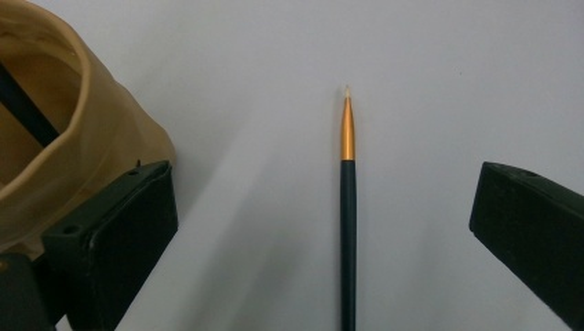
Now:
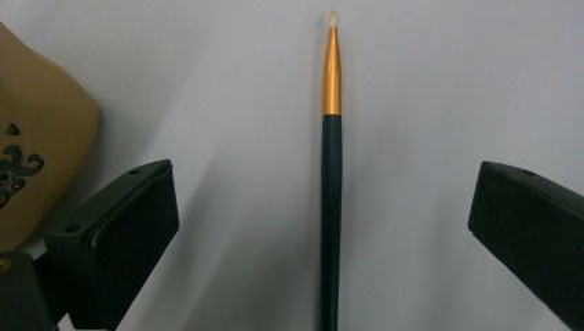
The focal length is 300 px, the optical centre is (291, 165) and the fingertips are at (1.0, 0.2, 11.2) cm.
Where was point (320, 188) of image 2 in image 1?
[339, 215]
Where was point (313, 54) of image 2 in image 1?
[332, 116]
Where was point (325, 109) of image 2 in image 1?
[342, 156]
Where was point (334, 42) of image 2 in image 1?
[348, 107]
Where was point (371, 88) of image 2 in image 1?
[377, 141]
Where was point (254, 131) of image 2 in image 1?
[286, 172]
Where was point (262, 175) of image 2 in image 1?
[291, 205]
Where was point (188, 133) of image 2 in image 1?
[237, 172]
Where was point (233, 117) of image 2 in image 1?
[271, 162]
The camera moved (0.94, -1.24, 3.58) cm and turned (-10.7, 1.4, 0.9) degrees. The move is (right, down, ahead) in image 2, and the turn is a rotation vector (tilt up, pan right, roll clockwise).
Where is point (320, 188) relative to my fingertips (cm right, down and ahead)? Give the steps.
Match in image 1: (339, 215)
Lens distortion: small
With the camera's turn undone = (339, 215) rotated by (10.7, -1.4, -0.9) degrees = (331, 158)
Parallax in y = 158 - 188 = -30 px
Pixels from centre = 158 - 165 = -7 px
Depth = (focal length * move down - pixels from centre * move ahead) / parallax = (300 * (-1.24) - (-7) * 3.58) / (-30) = (-372 - (-25.06)) / (-30) = -346.94 / (-30) = 11.6 cm
Right of the camera = (x - centre x) * depth / focal length = (320 - 291) * 11.6 / 300 = 1.1 cm
Down from the camera = (y - centre y) * depth / focal length = (188 - 165) * 11.6 / 300 = 0.9 cm
Offset = (right, down, depth) - fingertips = (1.1, 0.9, 11.6) - (1.0, 0.2, 11.2) = (0.1, 0.7, 0.4) cm
Would closing now pinch that exact spot? yes
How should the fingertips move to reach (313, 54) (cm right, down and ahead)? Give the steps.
Match in image 1: (332, 116)
Lens distortion: small
With the camera's turn undone = (332, 116) rotated by (10.7, -1.4, -0.9) degrees = (325, 56)
Parallax in x = 325 - 313 = 12 px
Pixels from centre = 325 - 291 = 34 px
Depth = (focal length * move right - pixels from centre * move ahead) / parallax = (300 * 0.94 - 34 * 3.58) / 12 = (282 - 121.72) / 12 = 160.28 / 12 = 13.4 cm
Right of the camera = (x - centre x) * depth / focal length = (313 - 291) * 13.4 / 300 = 1.0 cm
Down from the camera = (y - centre y) * depth / focal length = (54 - 165) * 13.4 / 300 = -5.0 cm
Offset = (right, down, depth) - fingertips = (1.0, -5.0, 13.4) - (1.0, 0.2, 11.2) = (0.0, -5.2, 2.2) cm
Would closing now pinch that exact spot? no
